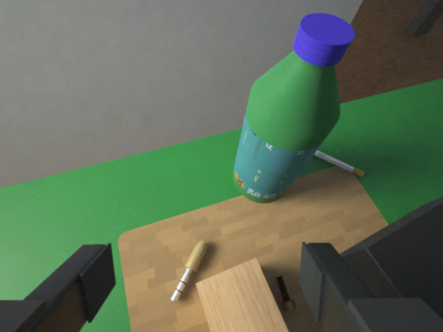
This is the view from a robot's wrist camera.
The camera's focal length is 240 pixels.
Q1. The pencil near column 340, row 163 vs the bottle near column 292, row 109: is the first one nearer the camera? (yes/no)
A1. no

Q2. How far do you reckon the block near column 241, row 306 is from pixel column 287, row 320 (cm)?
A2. 6.9 cm

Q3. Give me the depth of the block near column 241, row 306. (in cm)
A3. 17.4 cm

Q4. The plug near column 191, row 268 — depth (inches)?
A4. 8.7 in

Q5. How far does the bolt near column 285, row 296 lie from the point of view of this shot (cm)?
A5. 21.6 cm

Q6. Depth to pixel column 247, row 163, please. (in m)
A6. 0.219 m

